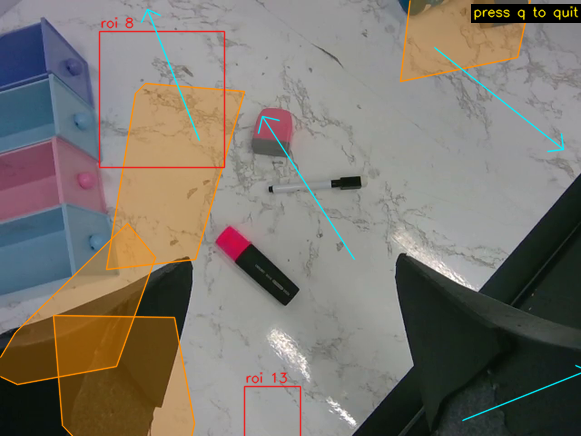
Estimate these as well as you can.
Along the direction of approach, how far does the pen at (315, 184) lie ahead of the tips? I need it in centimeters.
20.9

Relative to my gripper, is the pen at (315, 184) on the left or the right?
right

